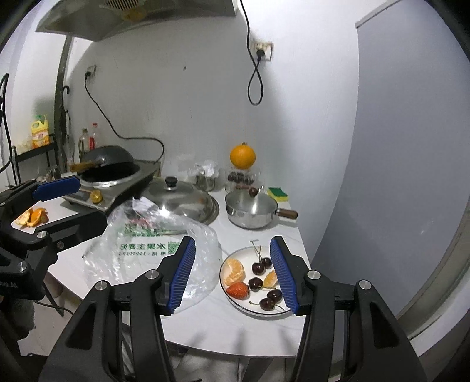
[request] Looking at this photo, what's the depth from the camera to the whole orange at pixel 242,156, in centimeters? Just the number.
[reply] 63.4
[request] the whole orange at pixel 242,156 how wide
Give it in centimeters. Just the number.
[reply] 9.3
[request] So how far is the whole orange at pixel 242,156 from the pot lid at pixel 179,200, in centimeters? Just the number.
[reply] 26.6
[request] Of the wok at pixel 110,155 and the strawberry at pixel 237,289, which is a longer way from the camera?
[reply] wok
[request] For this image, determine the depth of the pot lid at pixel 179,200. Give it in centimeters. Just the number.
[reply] 54.3
